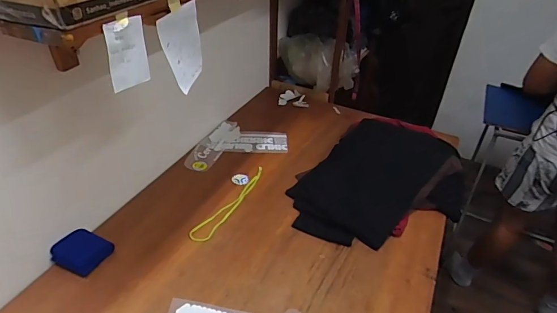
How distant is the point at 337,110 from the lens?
1.727 metres

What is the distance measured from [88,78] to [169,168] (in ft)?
1.494

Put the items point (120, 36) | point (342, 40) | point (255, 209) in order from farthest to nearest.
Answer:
point (342, 40) → point (255, 209) → point (120, 36)

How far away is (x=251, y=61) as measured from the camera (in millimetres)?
1703

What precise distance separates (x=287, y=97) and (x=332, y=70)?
0.798 ft

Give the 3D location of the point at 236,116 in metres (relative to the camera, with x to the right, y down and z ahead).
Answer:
(-0.182, -0.174, 1.645)

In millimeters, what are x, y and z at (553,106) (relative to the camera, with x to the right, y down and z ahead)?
(1008, -183, 1398)

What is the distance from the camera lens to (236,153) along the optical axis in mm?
1439

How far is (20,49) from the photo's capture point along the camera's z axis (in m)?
0.818

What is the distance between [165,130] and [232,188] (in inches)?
11.34

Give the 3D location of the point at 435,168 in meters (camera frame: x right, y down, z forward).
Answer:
(0.514, 0.040, 1.250)

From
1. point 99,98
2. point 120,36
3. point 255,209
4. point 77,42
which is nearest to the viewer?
point 120,36

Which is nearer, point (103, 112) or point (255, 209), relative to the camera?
point (103, 112)

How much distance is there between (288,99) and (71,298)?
3.942 ft

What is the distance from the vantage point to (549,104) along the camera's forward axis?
4.627 ft

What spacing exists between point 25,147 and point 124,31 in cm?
50.6

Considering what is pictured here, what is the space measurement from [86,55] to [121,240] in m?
0.501

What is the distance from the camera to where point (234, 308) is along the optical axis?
0.915 metres

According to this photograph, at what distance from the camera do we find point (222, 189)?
1.269 m

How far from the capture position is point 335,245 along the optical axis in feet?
3.575

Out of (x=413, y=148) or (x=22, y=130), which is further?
(x=413, y=148)

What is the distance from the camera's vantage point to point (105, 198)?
1108 mm

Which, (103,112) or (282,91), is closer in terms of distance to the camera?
(103,112)
